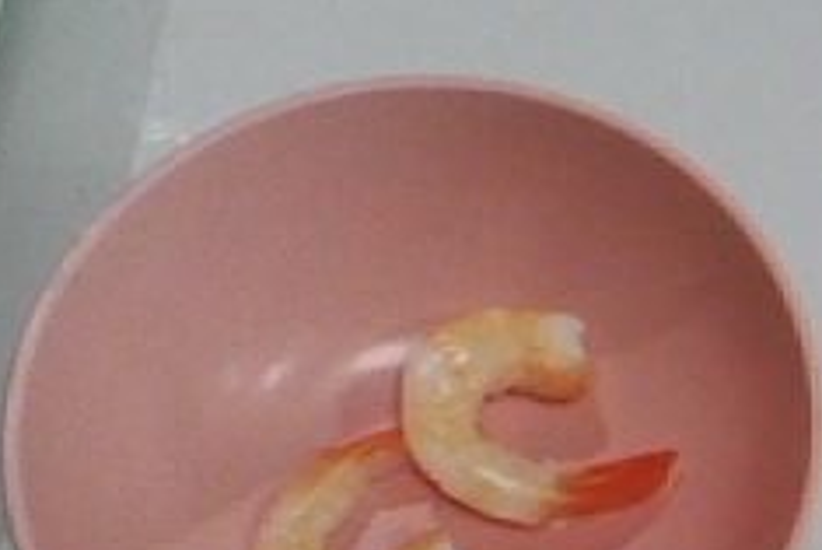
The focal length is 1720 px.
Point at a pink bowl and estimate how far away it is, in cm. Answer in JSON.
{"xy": [218, 334], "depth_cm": 31.7}
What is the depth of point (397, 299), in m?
0.330
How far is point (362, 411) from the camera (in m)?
0.329
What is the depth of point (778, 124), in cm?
38.1
